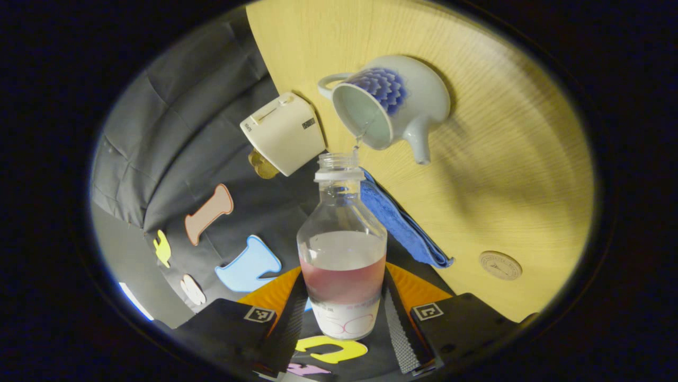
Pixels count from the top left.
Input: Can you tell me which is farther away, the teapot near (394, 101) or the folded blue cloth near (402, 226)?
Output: folded blue cloth
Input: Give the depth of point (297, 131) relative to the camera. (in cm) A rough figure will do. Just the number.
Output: 36
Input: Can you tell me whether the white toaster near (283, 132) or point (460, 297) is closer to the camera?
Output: point (460, 297)
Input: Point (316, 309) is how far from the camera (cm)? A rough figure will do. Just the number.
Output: 10
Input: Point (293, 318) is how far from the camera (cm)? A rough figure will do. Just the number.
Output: 7
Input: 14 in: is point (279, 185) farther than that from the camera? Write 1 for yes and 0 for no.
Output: 1
